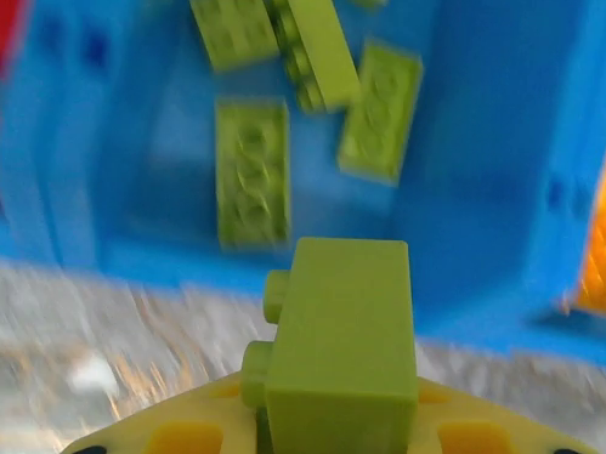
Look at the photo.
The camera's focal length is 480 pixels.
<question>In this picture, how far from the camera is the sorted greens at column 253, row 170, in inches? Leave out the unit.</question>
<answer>8.4</answer>
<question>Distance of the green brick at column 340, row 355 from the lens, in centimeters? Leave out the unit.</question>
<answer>6.2</answer>
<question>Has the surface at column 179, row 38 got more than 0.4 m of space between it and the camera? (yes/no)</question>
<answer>no</answer>
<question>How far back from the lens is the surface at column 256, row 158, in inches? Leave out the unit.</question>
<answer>8.4</answer>
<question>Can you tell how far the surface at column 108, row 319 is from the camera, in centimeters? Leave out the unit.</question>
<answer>22.7</answer>
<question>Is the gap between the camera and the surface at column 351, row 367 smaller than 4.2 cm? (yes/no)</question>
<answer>no</answer>
